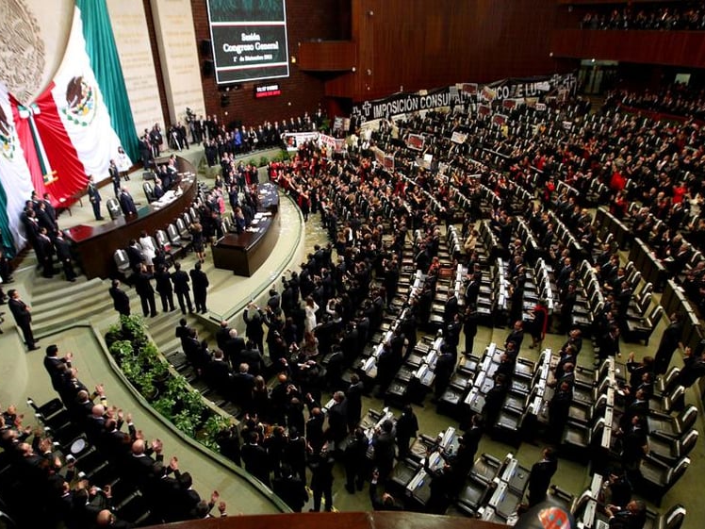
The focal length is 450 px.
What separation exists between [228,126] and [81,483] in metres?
23.1

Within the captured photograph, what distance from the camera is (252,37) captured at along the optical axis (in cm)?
2482

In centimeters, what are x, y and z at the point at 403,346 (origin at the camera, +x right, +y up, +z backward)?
(106, -169, -931)

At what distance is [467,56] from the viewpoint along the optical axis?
30.1 m

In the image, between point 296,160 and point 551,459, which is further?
point 296,160

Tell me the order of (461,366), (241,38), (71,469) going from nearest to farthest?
(71,469) → (461,366) → (241,38)

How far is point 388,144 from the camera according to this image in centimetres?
2458

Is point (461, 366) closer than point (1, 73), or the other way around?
point (461, 366)

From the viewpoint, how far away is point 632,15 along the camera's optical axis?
2676 centimetres

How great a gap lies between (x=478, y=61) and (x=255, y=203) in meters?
22.1

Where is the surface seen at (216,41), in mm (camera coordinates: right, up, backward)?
(-7055, 11524, -23449)

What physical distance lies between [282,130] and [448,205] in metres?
13.6

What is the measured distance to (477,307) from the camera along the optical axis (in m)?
11.2

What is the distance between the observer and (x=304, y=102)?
29.1 meters

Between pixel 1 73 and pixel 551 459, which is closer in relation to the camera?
pixel 551 459

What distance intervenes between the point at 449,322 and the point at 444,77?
2461 cm

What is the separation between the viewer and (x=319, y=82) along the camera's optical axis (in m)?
29.2

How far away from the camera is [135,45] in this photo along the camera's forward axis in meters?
20.0

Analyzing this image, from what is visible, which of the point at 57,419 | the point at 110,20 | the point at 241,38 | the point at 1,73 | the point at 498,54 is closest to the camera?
the point at 57,419

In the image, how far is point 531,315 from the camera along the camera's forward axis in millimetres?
10429

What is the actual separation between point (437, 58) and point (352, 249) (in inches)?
843

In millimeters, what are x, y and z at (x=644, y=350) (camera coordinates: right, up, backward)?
(6308, -1853, -9756)

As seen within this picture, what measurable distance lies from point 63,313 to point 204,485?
6.09 m
